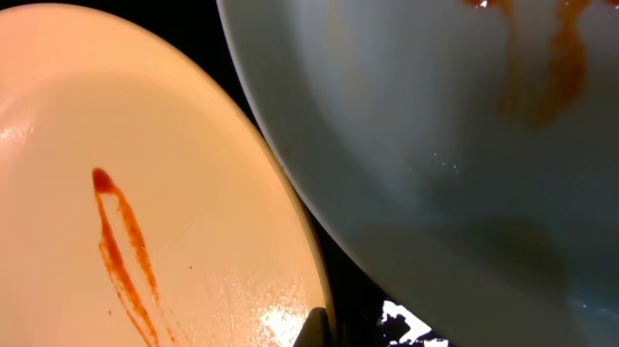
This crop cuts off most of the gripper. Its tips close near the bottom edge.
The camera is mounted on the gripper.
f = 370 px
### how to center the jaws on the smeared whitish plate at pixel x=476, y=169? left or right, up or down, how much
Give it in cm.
Right by 3.2 centimetres / up by 4.5 centimetres.

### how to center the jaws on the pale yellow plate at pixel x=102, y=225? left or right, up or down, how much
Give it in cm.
Left by 8.1 centimetres / up by 0.8 centimetres.

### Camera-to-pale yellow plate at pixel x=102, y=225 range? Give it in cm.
13.2 centimetres.

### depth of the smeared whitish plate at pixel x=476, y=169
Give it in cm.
7.7 centimetres.

